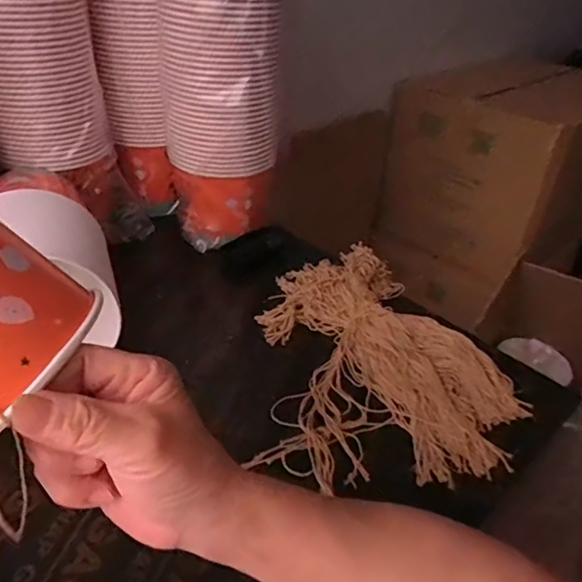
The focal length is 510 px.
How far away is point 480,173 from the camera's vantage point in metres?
1.241

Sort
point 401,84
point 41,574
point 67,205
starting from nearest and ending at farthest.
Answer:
point 41,574
point 67,205
point 401,84

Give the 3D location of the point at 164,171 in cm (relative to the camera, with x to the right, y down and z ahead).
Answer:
(-20.9, -19.9, 84.6)

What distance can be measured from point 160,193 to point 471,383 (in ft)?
1.895

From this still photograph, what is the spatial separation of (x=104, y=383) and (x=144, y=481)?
2.00 inches

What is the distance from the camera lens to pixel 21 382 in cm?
22.5

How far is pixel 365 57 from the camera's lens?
1.419m

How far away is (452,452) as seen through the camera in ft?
1.676

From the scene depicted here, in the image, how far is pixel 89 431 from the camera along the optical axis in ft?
0.738

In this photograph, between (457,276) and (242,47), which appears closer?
(242,47)

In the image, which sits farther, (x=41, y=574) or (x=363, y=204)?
(x=363, y=204)

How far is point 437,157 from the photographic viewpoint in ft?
4.342

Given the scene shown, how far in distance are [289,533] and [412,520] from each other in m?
0.091

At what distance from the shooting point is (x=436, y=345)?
2.047 feet

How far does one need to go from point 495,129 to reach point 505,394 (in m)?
0.775

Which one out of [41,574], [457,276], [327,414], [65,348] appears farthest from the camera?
[457,276]

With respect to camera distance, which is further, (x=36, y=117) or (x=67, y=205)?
(x=36, y=117)

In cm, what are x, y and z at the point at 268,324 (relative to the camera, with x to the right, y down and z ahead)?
(-2.9, 4.4, 66.3)

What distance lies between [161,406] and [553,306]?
43.49 inches

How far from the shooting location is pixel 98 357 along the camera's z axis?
0.826 ft

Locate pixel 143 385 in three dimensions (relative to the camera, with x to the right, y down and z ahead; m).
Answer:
(-0.073, 0.046, 0.252)

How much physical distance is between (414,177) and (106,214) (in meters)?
0.913

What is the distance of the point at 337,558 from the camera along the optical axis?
0.285 m
